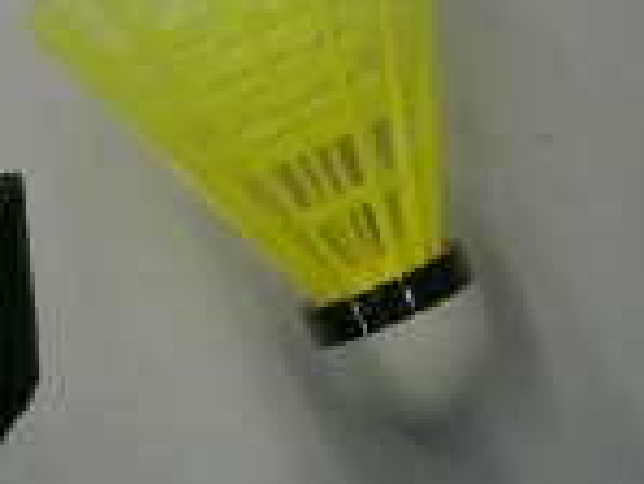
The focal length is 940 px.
Input: Along the viewing direction, how far away is the shuttlecock at 317,123?
Output: 5.1 inches
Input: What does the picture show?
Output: A yellow shuttlecock with a black band and a whitish rounded base is on a plain grey surface, with a dark shape at the left edge.
Input: What is the distance between the camera and the surface at 226,49?
Output: 4.8 inches
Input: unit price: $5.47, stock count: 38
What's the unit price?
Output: The unit price is $5.47.
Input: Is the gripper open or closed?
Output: Only a dark shape at the left edge is in view, so I can't tell whether the gripper is open or closed.
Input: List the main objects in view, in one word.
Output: Shuttlecock
